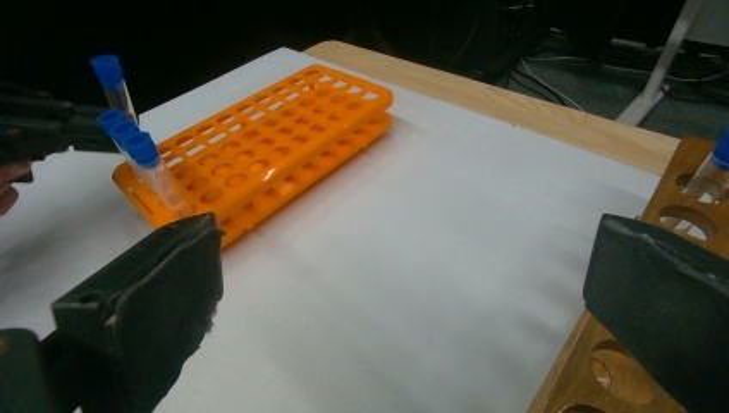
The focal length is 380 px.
Of the two, the wooden stand near x=599, y=382 and the blue cap near x=140, y=147, which one is farther back?
=> The blue cap.
For my depth test, please say which of the blue-capped tube near x=119, y=98 and the orange rack near x=245, y=159 is the farther object.
=> The orange rack.
Tell me how long the blue cap near x=140, y=147 is, end to end.
=> Approximately 2.3cm.
From this photo, how wide is the blue cap near x=140, y=147?
=> Approximately 1.6cm.
